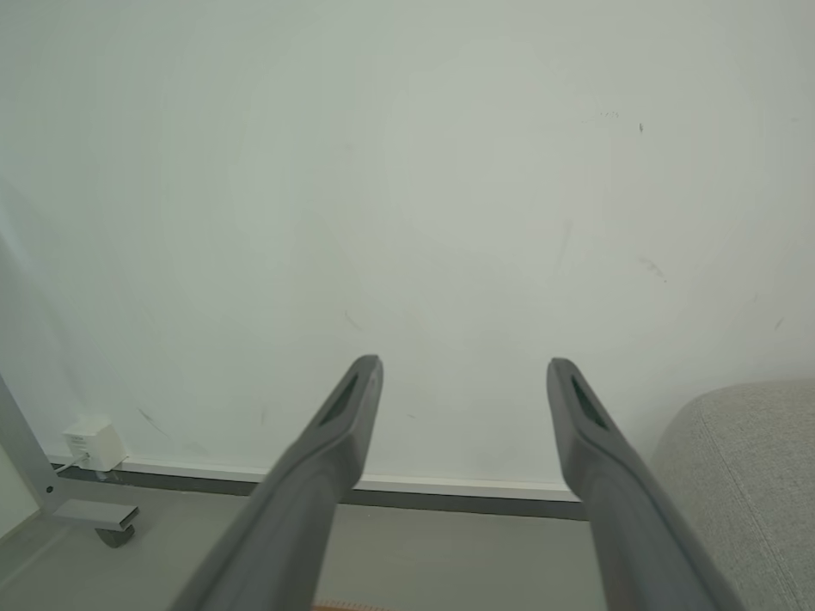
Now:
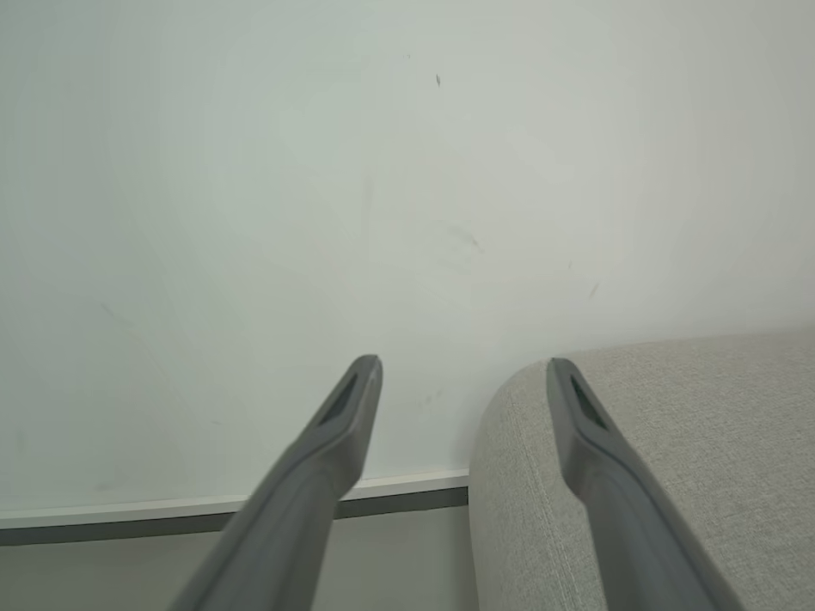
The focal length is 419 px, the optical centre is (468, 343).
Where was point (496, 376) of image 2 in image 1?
[667, 399]
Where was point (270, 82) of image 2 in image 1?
[499, 138]
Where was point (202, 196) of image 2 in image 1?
[433, 230]
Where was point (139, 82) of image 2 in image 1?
[400, 142]
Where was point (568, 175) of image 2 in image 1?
[763, 209]
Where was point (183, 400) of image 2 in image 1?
[391, 393]
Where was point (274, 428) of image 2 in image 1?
[458, 425]
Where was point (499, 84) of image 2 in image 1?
[700, 129]
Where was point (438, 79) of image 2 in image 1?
[643, 128]
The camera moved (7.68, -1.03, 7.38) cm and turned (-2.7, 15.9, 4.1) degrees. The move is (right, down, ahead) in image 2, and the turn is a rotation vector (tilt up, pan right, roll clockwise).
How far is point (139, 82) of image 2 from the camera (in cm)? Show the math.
Match in image 1: (400, 142)
Lens distortion: too large to triangulate
Depth ≈ 39.1 cm
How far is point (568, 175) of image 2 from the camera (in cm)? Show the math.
Match in image 1: (763, 209)
Lens distortion: too large to triangulate
Depth ≈ 47.0 cm
